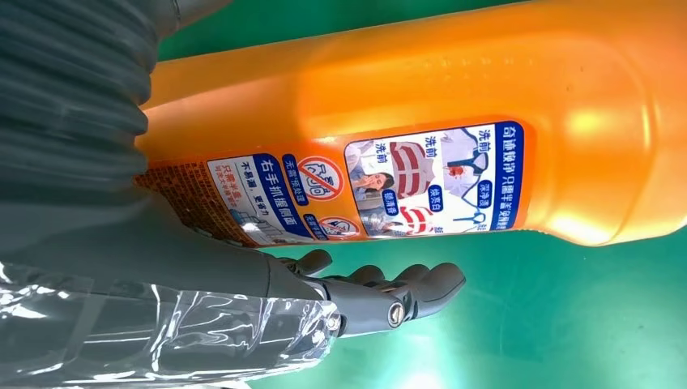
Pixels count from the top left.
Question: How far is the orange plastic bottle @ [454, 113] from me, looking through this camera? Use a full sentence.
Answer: The camera sees the orange plastic bottle @ [454, 113] at a depth of 116 mm.

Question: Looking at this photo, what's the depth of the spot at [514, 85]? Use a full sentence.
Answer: The distance between the camera and the spot at [514, 85] comes out to 111 mm.

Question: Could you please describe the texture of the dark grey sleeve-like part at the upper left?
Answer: It is ribbed, with a series of rounded ridges.

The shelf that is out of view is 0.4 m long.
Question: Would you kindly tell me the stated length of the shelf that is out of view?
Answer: 0.4 m.

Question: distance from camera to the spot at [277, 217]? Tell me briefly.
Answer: The camera depth at the spot at [277, 217] is 149 mm.

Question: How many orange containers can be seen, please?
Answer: Just one.

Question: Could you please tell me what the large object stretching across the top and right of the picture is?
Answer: An orange plastic bottle.

